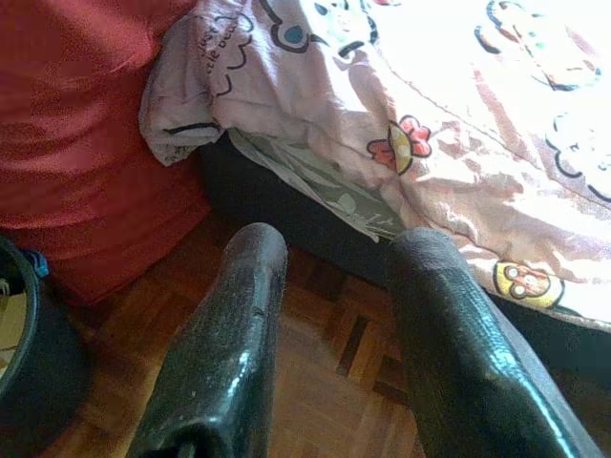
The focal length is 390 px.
Is the spot at (111, 34) located more distant from the camera compared to the spot at (114, 309)?
Answer: No
How much extra distance from the camera does the spot at (123, 313) have compared with the spot at (530, 199)? Give it in m. Reply in plain English.
Answer: Approximately 0.303 m.
What's the as-the-crow-flies distance from the spot at (123, 313) to the spot at (475, 120)? Give it in m. Reply in plain English.
Answer: Somewhere around 0.708 m.
From the camera's viewpoint, is the spot at (108, 303) closer in than the spot at (475, 120)?
Answer: No
distance camera the spot at (385, 19)
Give it in m. Reply in plain English.
Answer: Roughly 0.566 m from the viewpoint.
how far is it the spot at (108, 303) to the spot at (111, 34)
Give it in m. Reply in plain English.
Answer: The distance is about 0.535 m.
